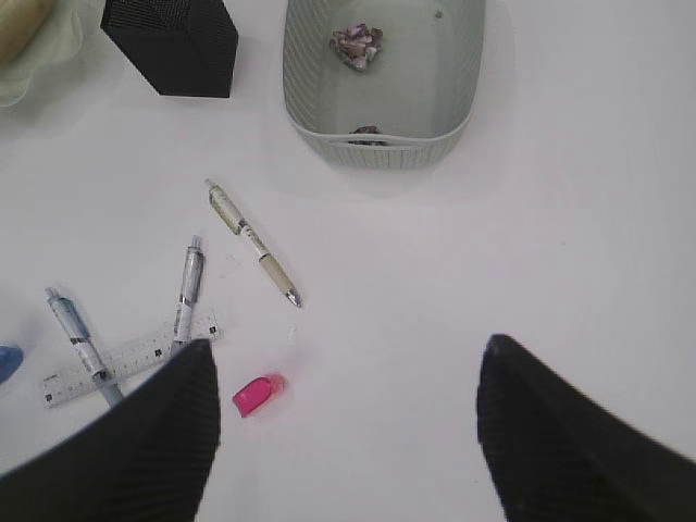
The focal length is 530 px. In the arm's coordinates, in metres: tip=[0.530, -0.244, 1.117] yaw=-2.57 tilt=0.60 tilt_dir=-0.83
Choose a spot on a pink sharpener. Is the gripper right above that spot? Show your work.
Pink sharpener: pixel (262, 388)
Where the gripper would land: (383, 333)
Offset right in the image ≈ -0.093 m
Offset up in the image ≈ -0.041 m
Image right, in the arm's axes = (cos(yaw), sin(yaw)) = (cos(-2.57), sin(-2.57)) = (-0.841, -0.541)
Image up, in the arm's axes = (-sin(yaw), cos(yaw)) = (0.541, -0.841)
Move = offset right * image right + offset up * image up = -0.093 * (-0.841, -0.541) + (-0.041) * (0.541, -0.841) = (0.056, 0.085) m
New position = tip + move = (0.530, -0.244) + (0.056, 0.085) = (0.586, -0.159) m
Distance to move = sqrt(0.056^2 + 0.085^2) = 0.102 m
Lined up (within 0.02 m)? 0.102 >= 0.02, so no
